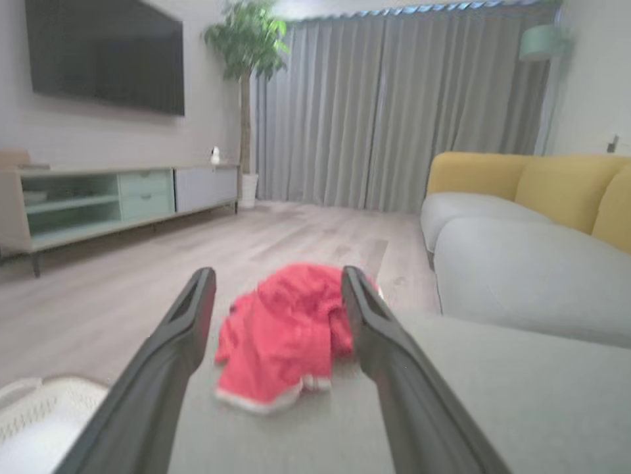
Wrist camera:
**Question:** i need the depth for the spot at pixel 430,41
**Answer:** It's roughly 342.2 cm from the lens.

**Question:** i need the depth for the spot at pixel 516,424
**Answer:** It's roughly 30.1 cm from the lens.

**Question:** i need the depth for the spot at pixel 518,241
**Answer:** It's roughly 109.3 cm from the lens.

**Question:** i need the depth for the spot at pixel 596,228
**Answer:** It's roughly 148.8 cm from the lens.

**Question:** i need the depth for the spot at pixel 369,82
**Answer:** It's roughly 363.2 cm from the lens.

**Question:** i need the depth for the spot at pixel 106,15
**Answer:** It's roughly 178.5 cm from the lens.

